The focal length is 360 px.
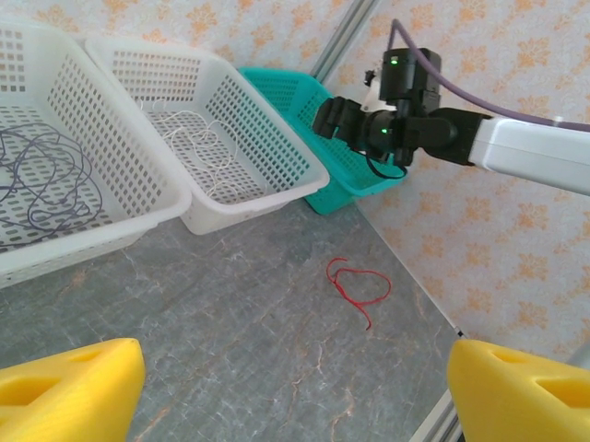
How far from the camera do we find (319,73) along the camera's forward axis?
0.88 m

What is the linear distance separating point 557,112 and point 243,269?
578 millimetres

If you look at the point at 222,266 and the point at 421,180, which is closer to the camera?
the point at 222,266

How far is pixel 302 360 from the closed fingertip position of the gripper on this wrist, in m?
0.41

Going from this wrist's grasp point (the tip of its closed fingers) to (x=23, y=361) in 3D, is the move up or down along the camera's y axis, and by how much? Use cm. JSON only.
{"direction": "down", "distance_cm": 9.0}

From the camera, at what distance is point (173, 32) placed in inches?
23.93

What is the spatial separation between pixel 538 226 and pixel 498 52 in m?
0.32

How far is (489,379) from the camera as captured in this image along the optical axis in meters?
0.08

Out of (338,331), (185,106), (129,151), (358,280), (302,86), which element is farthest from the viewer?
(302,86)

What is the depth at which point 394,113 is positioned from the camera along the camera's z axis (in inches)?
17.86

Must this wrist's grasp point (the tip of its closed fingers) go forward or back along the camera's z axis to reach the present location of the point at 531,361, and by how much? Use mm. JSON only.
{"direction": "back", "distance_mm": 17}

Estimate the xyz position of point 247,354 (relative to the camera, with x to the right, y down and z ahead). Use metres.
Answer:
(-0.052, 0.160, 0.438)

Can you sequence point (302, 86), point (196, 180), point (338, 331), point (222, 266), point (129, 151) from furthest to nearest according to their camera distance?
point (302, 86)
point (196, 180)
point (338, 331)
point (222, 266)
point (129, 151)

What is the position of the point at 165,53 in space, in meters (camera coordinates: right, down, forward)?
(-0.211, -0.283, 0.606)

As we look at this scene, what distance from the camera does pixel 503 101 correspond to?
0.65 m

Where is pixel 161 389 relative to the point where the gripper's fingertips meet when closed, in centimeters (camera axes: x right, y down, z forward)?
(-13.1, 13.4, 27.0)

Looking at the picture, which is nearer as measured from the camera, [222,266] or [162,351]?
[162,351]

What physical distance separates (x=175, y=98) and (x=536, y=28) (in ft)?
2.09

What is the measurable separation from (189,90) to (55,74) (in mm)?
237

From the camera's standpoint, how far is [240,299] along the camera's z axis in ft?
1.58

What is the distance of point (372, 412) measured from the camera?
473mm

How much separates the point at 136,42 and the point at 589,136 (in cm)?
60.2

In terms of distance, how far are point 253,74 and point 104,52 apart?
0.29 meters

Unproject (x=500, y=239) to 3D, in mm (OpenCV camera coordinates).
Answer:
(402, 35, 691)

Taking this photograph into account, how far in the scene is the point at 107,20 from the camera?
20.97 inches

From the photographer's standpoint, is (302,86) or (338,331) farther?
(302,86)

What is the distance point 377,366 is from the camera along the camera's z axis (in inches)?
20.83
